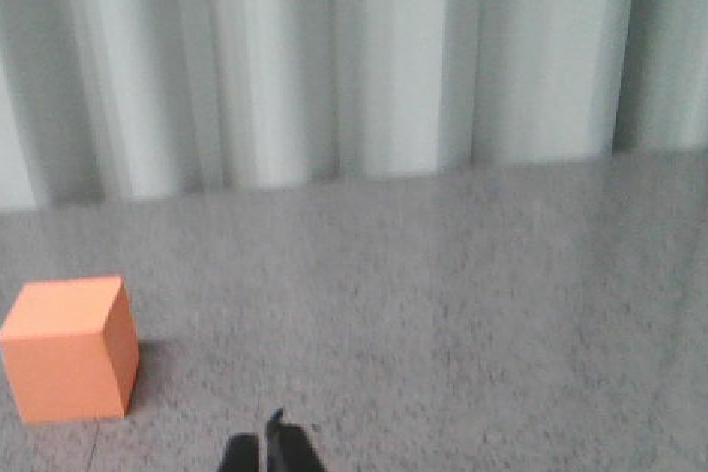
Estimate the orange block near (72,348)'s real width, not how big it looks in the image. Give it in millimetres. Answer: 85 millimetres.
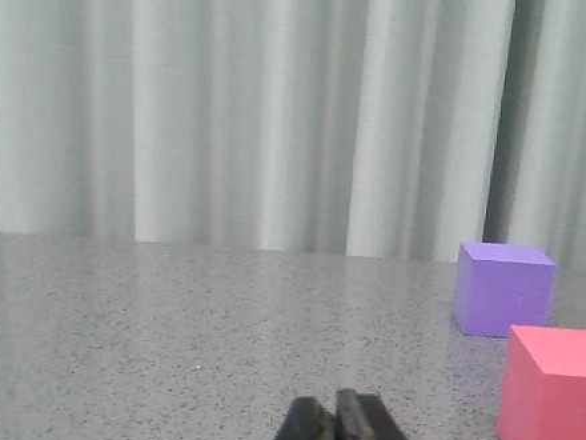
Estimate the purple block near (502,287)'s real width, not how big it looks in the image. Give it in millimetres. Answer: 76 millimetres.
